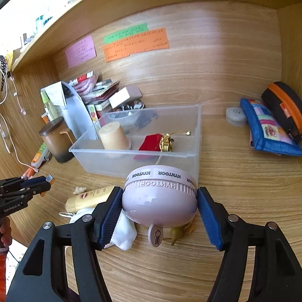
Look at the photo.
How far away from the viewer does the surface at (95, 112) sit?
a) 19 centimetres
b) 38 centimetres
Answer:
b
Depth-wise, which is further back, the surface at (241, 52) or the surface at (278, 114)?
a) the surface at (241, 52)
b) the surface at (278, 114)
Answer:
a
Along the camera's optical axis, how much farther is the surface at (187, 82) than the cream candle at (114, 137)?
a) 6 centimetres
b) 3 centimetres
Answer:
a
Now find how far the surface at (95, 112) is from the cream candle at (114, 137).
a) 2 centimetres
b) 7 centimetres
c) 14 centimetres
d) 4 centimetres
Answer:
c
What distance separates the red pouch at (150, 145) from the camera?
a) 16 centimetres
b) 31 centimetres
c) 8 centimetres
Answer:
b
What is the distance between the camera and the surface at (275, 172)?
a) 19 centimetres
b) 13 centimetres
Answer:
a
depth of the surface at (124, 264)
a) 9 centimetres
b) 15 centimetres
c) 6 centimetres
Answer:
b
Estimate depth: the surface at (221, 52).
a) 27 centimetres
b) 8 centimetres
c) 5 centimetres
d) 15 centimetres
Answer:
a
